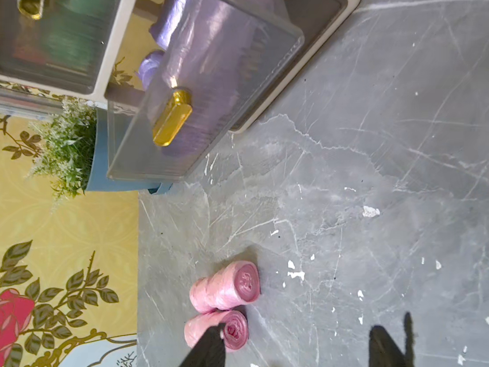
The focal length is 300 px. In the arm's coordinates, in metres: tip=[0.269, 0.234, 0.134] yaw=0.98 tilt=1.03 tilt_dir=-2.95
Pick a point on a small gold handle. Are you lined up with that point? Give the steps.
Small gold handle: pixel (178, 108)
Going straight down, the gripper lands at: (457, 293)
Offset right in the picture ≈ -0.103 m
Offset up in the picture ≈ 0.103 m
Picture right, in the arm's axes = (cos(yaw), sin(yaw)) = (cos(0.98), sin(0.98)) = (0.557, 0.830)
Picture up, in the arm's axes = (-sin(yaw), cos(yaw)) = (-0.830, 0.557)
Move = offset right × picture right + offset up × picture up = -0.103 × (0.557, 0.830) + 0.103 × (-0.830, 0.557) = (-0.143, -0.028) m
Goal = tip + move = (0.269, 0.234) + (-0.143, -0.028) = (0.126, 0.206) m
Length of the move = √((-0.143)² + (-0.028)²) = 0.146 m
Lined up (within 0.02 m)? 0.146 ≥ 0.02, so no
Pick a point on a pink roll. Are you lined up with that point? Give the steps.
Pink roll: pixel (225, 291)
Going straight down, the gripper lands at: (457, 293)
Offset right in the picture ≈ -0.208 m
Offset up in the picture ≈ -0.022 m
Picture right, in the arm's axes = (cos(yaw), sin(yaw)) = (cos(0.98), sin(0.98)) = (0.557, 0.830)
Picture up, in the arm's axes = (-sin(yaw), cos(yaw)) = (-0.830, 0.557)
Move = offset right × picture right + offset up × picture up = -0.208 × (0.557, 0.830) + (-0.022) × (-0.830, 0.557) = (-0.098, -0.185) m
Goal = tip + move = (0.269, 0.234) + (-0.098, -0.185) = (0.171, 0.049) m
Length of the move = √((-0.098)² + (-0.185)²) = 0.209 m
Lined up (within 0.02 m)? 0.209 ≥ 0.02, so no
